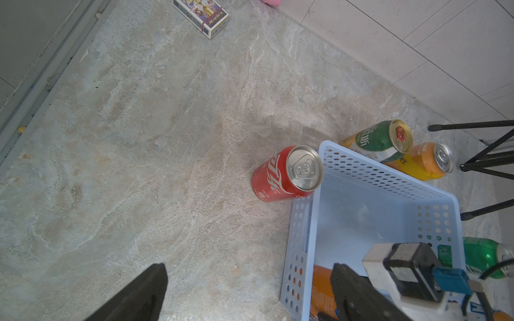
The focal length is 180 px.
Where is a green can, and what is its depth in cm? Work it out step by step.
Location: (384, 142)
Opposite edges: (370, 127), (386, 161)
Size in pixels = sqrt((386 - 370)^2 + (161 - 127)^2) = 38 px
Actual size: about 6.1 cm
Distance = focal length * actual size / size in pixels = 180 * 6.1 / 38 = 28.9 cm
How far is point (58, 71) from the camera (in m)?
0.26
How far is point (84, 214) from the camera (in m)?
0.23
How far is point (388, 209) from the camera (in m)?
0.40
